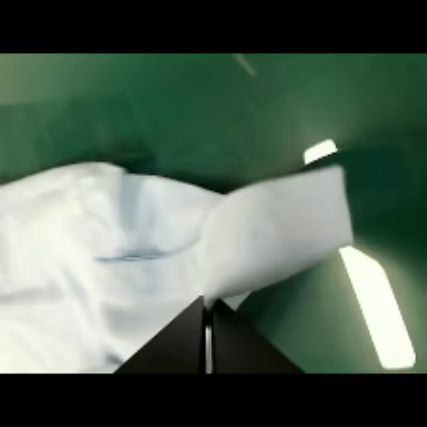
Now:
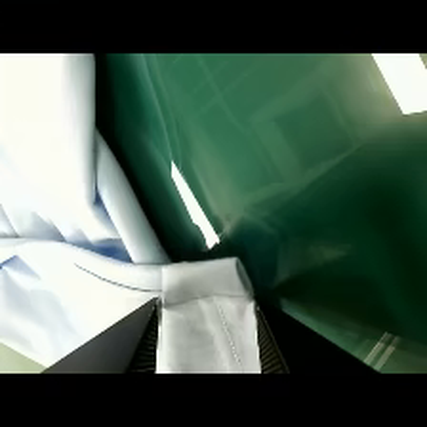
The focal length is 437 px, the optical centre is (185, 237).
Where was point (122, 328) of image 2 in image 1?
on the gripper
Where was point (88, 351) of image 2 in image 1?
on the gripper
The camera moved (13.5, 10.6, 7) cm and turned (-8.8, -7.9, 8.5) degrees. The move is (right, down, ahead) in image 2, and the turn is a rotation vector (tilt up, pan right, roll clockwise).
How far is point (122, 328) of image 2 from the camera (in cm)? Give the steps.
Same point in image 1: it moves with the camera, so can't triangulate
Depth: about 13.5 cm
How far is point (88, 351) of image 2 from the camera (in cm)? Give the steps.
Same point in image 1: it moves with the camera, so can't triangulate
Depth: about 12.0 cm
